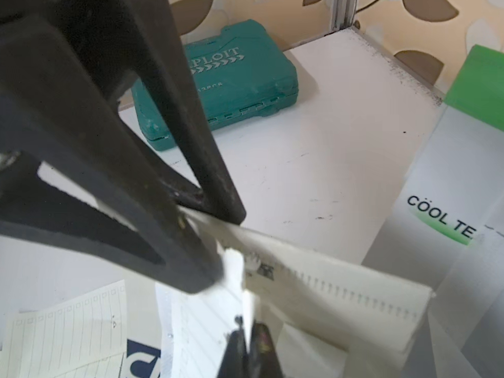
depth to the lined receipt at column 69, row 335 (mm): 359
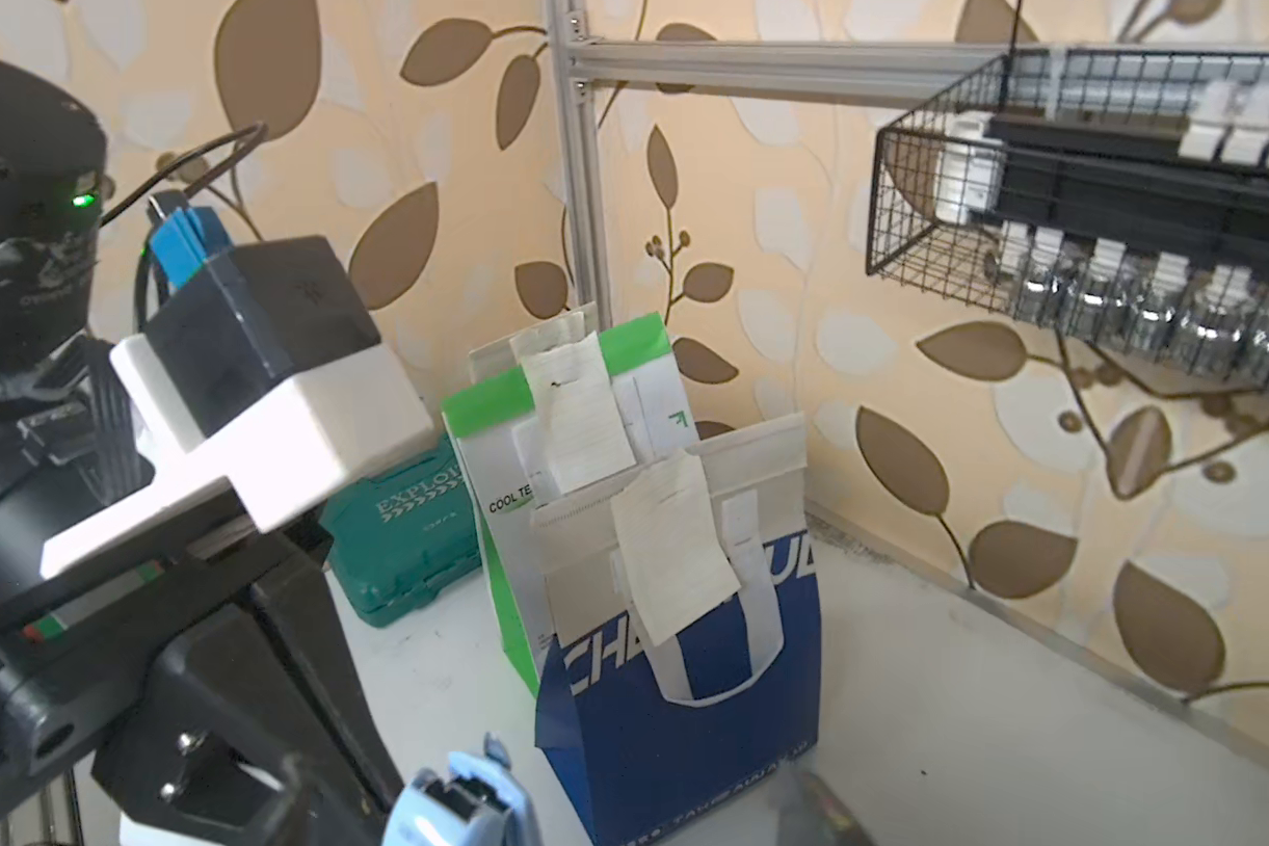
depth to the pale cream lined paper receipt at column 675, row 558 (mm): 437
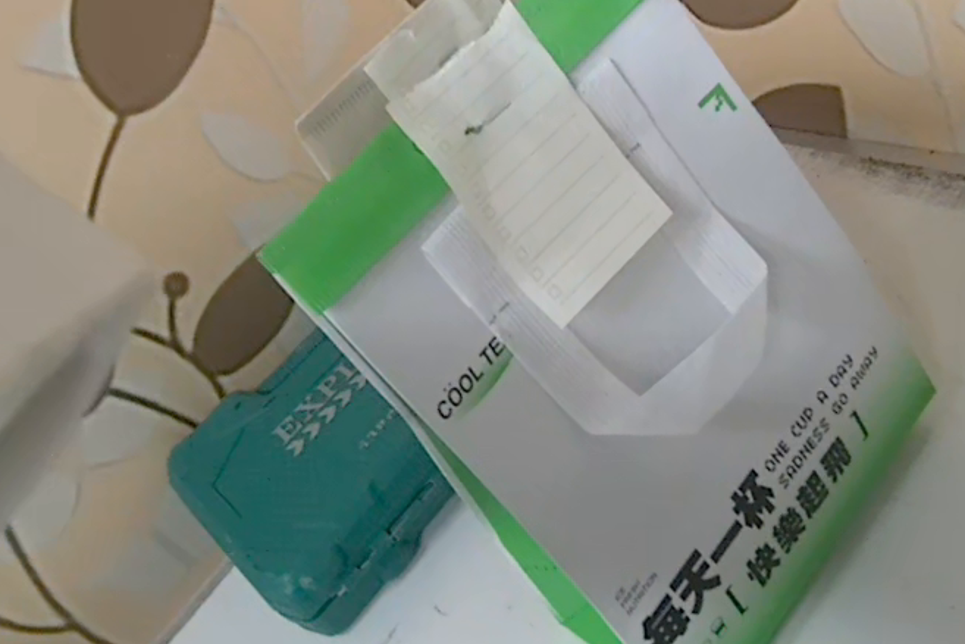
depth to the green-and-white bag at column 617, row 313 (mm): 412
